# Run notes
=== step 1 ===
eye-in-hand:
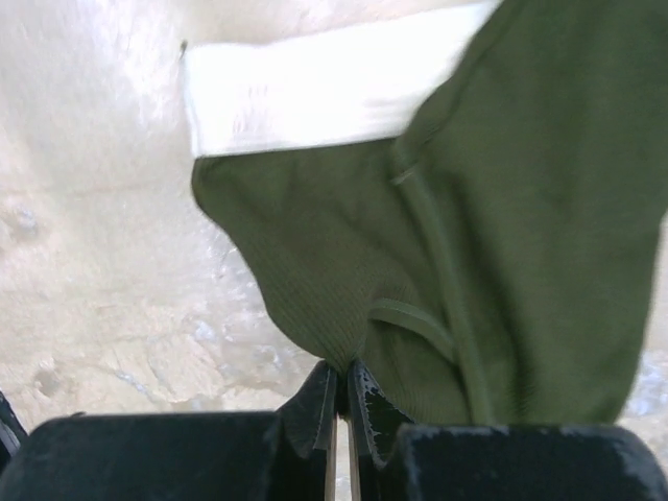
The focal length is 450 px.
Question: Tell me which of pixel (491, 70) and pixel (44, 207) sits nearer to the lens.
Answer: pixel (491, 70)

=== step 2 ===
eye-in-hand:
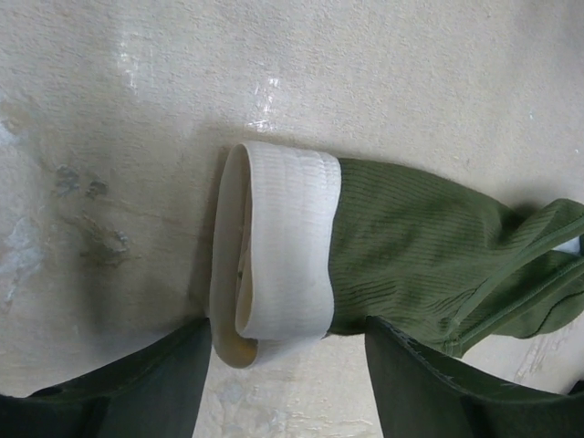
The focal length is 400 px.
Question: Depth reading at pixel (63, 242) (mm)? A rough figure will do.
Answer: 116

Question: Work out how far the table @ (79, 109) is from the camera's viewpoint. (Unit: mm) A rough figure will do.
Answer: 105

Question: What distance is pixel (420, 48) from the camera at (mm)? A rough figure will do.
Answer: 150

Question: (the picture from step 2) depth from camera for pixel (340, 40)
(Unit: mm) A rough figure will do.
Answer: 133

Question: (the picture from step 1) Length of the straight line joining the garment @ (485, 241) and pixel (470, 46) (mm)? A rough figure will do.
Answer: 75

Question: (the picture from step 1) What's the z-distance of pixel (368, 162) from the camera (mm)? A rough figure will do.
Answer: 182

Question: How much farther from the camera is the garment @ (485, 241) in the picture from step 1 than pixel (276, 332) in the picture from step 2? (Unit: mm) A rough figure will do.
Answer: 67

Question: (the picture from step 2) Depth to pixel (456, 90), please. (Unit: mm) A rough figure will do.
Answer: 166

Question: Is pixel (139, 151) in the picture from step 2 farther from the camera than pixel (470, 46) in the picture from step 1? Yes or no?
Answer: No.

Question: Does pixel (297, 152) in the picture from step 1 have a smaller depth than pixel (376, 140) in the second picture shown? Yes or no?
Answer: No.

